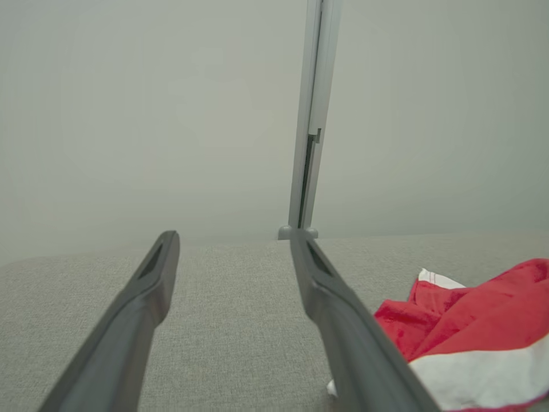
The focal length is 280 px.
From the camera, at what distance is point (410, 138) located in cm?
74.8

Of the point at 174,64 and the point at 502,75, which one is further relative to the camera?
the point at 502,75

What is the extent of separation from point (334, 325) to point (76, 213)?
2.636ft

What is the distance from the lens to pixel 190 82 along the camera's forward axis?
614mm

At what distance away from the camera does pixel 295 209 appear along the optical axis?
788mm

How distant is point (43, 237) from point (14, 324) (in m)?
0.55

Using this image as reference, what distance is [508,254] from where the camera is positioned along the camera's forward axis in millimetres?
462

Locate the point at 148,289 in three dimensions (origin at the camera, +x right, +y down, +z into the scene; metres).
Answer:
(-0.034, 0.023, 0.071)

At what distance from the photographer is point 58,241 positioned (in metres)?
0.69

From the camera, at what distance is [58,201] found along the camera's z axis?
65.0 cm

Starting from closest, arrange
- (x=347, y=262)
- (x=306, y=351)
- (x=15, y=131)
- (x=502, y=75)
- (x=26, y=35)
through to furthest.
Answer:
(x=306, y=351) → (x=347, y=262) → (x=26, y=35) → (x=15, y=131) → (x=502, y=75)

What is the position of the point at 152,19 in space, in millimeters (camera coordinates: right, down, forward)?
(-252, -388, 557)

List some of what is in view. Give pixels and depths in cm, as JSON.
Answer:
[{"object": "garment", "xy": [504, 320], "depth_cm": 23.8}]

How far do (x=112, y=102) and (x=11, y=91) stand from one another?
221 mm

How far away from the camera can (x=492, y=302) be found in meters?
0.26

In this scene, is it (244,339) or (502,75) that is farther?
(502,75)

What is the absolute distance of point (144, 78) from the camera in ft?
1.94

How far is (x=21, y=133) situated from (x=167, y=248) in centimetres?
76.2
